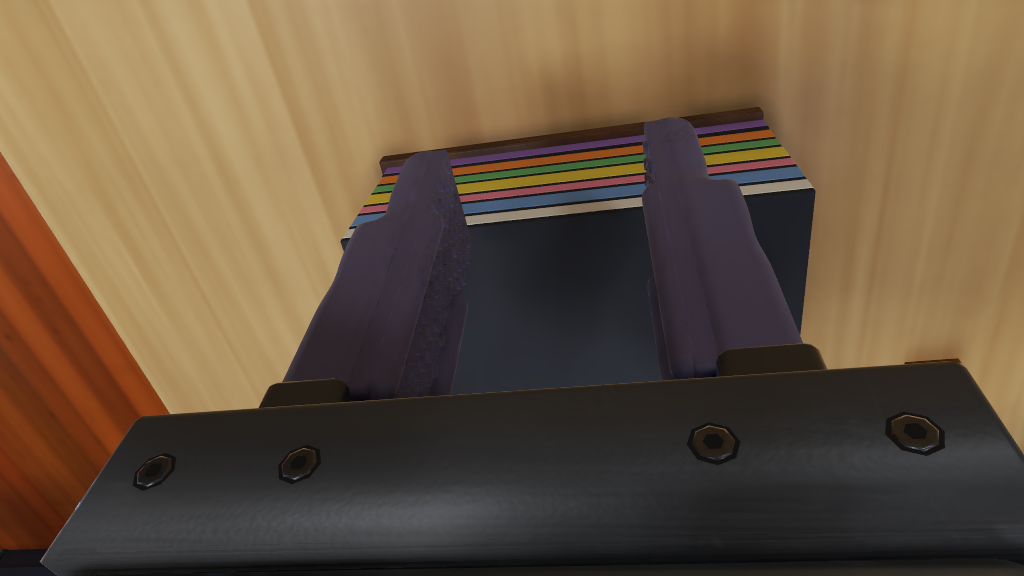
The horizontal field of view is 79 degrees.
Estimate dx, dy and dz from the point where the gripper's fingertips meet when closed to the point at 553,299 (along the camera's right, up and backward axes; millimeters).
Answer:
(4, -28, -48)

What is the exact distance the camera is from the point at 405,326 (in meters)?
0.101

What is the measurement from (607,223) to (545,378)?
6.4cm

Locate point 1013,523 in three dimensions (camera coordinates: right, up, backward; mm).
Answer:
(40, -19, -49)

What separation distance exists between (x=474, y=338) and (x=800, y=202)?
108 mm

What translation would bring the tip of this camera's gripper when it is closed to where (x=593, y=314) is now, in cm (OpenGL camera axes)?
(1.7, -3.3, -5.0)

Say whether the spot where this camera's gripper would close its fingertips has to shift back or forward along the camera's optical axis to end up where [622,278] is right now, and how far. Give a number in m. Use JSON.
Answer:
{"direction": "forward", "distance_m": 0.041}

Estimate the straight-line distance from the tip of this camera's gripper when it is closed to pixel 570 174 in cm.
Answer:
6.0

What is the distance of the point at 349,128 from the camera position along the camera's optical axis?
9.52 inches

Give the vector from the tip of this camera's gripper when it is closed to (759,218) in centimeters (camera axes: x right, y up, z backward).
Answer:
(6.1, -0.5, -2.6)

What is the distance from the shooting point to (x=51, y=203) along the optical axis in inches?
10.76

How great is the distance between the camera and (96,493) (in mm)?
70

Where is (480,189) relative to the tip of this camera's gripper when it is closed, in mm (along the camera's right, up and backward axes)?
(-20, 9, -59)

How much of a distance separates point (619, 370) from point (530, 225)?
2.47 inches

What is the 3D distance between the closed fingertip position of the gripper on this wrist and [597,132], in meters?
0.086

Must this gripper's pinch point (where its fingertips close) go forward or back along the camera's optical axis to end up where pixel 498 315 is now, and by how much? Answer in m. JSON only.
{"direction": "forward", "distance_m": 0.054}

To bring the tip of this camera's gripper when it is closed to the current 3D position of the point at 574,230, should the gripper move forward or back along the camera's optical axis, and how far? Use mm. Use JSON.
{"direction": "forward", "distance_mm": 34}

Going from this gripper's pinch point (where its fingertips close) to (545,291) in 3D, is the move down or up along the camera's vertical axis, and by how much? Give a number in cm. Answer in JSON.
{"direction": "down", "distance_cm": 2.6}

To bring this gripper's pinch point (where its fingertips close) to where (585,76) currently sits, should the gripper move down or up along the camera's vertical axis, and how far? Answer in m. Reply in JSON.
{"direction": "up", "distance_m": 0.051}

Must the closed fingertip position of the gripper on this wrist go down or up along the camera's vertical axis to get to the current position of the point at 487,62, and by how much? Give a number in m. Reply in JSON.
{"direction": "up", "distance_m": 0.056}
